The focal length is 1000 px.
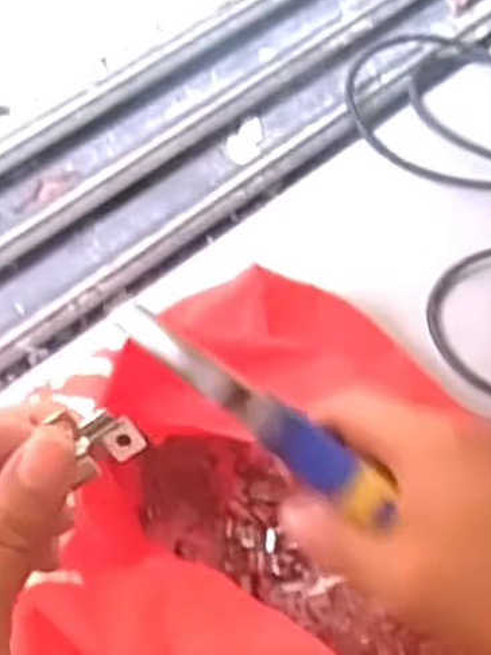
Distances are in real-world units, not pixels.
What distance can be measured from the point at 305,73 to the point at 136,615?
0.490 meters

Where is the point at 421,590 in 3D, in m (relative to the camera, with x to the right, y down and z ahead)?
(0.059, 0.089, 0.345)

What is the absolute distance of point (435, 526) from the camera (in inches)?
13.63

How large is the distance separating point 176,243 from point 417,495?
41.4 centimetres

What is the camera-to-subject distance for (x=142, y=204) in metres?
0.741

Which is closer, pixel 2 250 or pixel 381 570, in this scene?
pixel 381 570

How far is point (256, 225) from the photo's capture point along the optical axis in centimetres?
74.5

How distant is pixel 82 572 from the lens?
527 mm

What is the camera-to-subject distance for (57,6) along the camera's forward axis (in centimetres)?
85.5

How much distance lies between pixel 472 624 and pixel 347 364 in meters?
0.257

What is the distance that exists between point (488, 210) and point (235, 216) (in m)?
0.191

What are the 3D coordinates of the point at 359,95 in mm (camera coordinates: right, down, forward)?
(93, -190, 814)

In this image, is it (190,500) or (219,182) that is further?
(219,182)

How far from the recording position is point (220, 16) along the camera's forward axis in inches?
32.22

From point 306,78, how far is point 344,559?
0.542 m

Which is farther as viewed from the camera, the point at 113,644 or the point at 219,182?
the point at 219,182

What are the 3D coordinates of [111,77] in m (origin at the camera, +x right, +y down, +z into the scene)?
(-0.106, -0.198, 0.777)

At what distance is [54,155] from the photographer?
755mm

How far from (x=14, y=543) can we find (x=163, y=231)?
18.18 inches

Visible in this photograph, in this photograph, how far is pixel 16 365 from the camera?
2.207 feet

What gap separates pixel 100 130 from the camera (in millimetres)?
772

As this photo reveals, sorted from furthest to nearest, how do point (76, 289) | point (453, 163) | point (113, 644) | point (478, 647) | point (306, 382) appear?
1. point (453, 163)
2. point (76, 289)
3. point (306, 382)
4. point (113, 644)
5. point (478, 647)

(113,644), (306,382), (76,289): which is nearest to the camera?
(113,644)
